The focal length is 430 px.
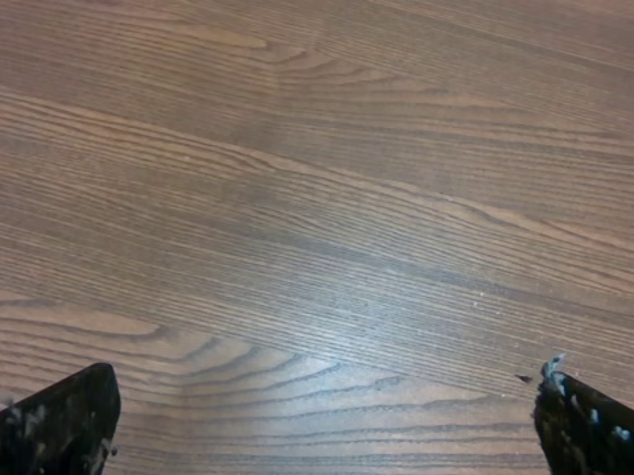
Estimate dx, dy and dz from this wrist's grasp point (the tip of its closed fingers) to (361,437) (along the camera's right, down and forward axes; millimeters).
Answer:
(30, 111, 212)

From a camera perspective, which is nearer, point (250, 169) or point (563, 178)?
point (250, 169)

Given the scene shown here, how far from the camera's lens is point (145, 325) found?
318 millimetres

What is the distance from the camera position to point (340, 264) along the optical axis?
1.150 ft

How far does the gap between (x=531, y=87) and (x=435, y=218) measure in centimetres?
19.8

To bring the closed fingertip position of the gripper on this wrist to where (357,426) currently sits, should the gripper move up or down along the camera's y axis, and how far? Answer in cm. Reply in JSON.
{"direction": "down", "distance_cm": 10.4}

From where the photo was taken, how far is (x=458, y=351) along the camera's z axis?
33.6 centimetres

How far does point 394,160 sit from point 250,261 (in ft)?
0.525

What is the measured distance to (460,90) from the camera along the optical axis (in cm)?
42.9

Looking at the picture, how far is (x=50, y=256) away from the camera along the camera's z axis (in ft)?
1.074

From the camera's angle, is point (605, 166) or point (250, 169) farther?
point (605, 166)

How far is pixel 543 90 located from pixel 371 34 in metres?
0.191

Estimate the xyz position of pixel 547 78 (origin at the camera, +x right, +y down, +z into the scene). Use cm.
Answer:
(24.8, -17.1, 44.9)

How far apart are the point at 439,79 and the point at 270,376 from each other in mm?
327

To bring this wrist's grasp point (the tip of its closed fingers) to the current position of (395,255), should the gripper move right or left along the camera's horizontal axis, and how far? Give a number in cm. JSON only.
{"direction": "right", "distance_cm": 6.4}

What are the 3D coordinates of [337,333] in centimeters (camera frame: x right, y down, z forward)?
(1.6, 7.4, 33.1)

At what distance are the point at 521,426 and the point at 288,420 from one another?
0.586 ft

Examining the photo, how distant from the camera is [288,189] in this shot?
14.51 inches

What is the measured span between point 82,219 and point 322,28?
11.44 inches

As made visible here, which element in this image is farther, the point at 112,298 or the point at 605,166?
the point at 605,166

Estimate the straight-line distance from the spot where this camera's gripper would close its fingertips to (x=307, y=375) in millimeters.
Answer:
234

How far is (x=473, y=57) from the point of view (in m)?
0.447

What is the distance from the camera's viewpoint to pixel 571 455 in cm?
8.1

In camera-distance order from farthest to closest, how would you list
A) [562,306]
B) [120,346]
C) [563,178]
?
[563,178]
[562,306]
[120,346]

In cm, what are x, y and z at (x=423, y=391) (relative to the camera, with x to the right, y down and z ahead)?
(8.1, 11.7, 32.3)

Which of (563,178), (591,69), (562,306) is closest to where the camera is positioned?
(562,306)

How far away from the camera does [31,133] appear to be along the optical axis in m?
0.359
